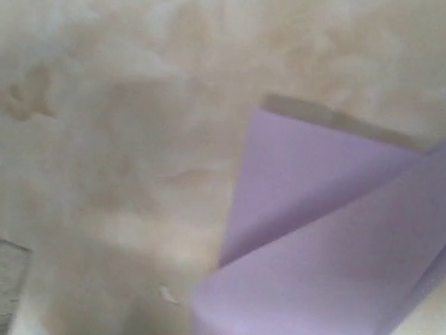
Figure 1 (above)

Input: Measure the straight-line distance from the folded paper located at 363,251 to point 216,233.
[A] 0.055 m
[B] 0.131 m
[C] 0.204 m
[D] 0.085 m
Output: A
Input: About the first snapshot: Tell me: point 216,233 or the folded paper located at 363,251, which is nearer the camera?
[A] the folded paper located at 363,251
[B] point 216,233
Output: A
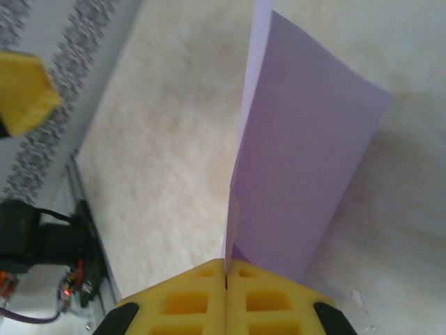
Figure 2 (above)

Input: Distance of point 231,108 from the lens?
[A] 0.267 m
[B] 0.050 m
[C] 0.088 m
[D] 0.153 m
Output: A
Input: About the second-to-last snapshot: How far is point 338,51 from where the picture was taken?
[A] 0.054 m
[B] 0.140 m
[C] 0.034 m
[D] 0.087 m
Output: B
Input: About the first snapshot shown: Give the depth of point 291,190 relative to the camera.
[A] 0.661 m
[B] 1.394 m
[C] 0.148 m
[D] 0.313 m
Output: C
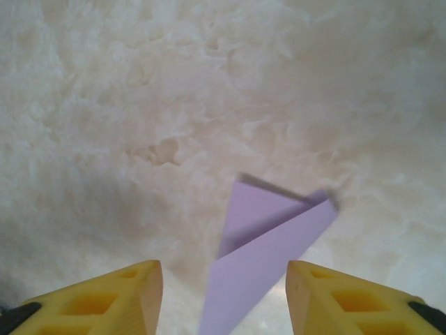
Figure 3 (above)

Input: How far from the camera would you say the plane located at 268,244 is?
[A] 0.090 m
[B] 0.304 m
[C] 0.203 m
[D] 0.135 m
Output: C
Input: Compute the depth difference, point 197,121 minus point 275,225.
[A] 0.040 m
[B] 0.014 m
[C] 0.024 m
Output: A
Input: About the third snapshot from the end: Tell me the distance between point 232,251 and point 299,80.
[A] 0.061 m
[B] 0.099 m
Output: A
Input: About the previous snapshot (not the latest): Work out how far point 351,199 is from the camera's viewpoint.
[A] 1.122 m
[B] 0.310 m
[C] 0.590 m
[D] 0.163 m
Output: D
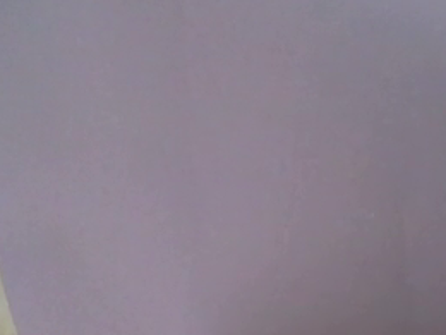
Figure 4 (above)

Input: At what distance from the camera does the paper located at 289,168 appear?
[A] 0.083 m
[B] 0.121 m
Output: A
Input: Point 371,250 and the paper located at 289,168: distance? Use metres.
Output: 0.014 m
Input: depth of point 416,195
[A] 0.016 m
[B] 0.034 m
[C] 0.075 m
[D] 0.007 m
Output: C
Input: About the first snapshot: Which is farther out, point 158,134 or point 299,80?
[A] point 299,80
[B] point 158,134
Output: B
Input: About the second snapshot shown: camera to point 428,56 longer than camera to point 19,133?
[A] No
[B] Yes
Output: A
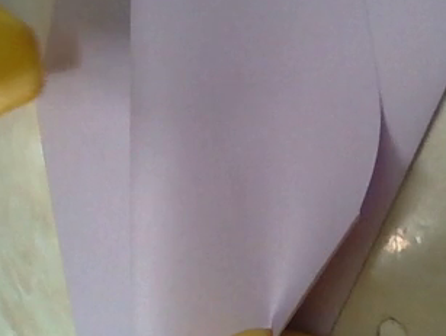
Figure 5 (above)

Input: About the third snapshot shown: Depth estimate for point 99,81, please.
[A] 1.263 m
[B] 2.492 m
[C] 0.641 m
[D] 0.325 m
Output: D
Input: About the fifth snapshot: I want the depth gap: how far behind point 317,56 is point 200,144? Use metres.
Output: 0.021 m
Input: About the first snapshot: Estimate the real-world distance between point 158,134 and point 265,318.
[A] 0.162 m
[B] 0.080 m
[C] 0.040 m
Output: B
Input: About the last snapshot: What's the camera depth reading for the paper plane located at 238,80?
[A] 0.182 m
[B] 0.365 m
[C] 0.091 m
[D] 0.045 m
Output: C
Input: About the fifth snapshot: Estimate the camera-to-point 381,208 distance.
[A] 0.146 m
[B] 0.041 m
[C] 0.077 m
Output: C
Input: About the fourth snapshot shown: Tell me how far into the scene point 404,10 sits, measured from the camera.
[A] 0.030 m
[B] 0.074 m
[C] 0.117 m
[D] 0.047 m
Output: B
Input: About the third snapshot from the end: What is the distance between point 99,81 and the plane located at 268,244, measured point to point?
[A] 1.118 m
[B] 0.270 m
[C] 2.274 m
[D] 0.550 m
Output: B
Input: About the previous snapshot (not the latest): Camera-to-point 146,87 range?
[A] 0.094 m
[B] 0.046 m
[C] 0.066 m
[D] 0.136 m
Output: A
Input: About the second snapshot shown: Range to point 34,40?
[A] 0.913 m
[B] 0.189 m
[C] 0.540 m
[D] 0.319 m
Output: C
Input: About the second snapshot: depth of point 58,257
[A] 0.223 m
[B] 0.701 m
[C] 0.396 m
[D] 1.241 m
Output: C
